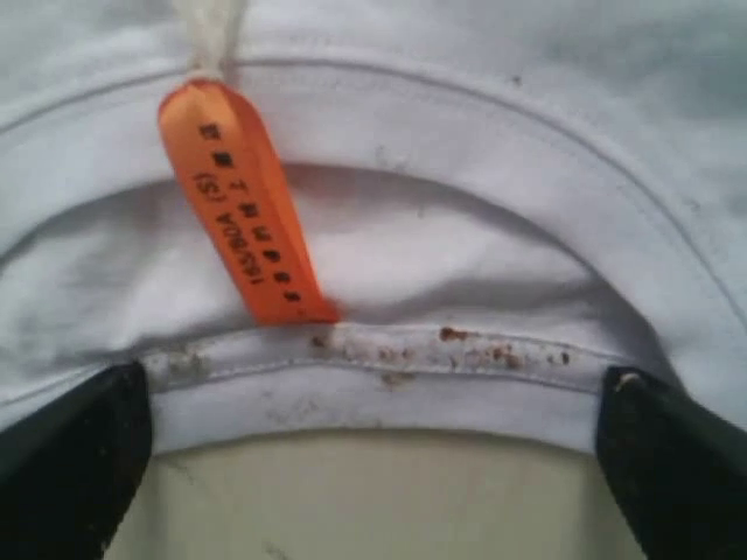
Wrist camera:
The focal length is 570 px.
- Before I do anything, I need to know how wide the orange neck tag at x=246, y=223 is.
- Just about 1.4 cm.
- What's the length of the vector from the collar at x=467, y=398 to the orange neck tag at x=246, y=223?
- Estimated: 6.0 cm.
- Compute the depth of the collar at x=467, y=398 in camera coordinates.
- Its depth is about 12.0 cm.
